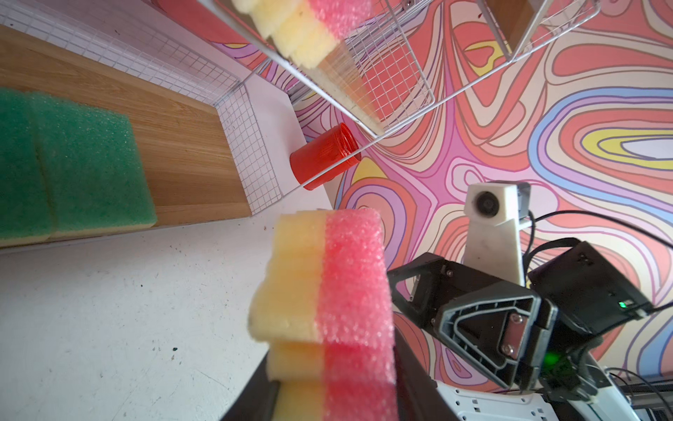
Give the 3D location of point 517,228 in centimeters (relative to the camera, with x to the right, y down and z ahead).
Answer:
(14.8, 1.7, 19.4)

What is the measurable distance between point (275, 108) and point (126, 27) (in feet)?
1.075

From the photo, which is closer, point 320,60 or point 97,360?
point 320,60

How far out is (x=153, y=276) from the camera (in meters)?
0.245

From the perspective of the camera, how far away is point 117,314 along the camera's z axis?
21.0 centimetres

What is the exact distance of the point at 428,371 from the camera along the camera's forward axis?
0.688m

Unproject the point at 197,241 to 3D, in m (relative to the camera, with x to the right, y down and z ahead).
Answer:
(-0.180, 0.041, 0.300)

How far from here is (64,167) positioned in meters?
0.191

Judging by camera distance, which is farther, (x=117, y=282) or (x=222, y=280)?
(x=222, y=280)

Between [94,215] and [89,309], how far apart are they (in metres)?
0.074

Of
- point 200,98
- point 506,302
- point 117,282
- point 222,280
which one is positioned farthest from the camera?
point 200,98

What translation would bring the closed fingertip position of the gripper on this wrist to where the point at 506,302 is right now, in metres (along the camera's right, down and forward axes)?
(0.119, 0.013, 0.071)

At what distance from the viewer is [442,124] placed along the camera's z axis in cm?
63.0

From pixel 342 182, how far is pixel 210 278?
0.513m

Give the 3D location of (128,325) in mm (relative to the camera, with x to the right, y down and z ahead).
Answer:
(-191, 101, 214)

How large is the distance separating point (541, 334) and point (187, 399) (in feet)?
1.033

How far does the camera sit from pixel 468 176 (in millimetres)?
614

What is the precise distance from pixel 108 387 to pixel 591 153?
85.3 centimetres

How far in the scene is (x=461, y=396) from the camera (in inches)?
15.96

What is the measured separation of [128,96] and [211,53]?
261 mm

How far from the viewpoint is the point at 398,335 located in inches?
3.39

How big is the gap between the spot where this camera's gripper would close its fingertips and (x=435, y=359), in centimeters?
74.1

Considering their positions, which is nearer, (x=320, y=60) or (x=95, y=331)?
(x=320, y=60)

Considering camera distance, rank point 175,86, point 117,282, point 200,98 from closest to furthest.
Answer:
point 117,282
point 175,86
point 200,98

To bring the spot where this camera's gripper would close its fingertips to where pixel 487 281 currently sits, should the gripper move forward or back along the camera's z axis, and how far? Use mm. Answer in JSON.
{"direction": "forward", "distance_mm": 104}

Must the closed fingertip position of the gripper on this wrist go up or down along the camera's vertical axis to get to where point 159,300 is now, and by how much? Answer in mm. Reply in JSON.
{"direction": "down", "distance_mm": 40}

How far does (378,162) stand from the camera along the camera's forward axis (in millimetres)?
703
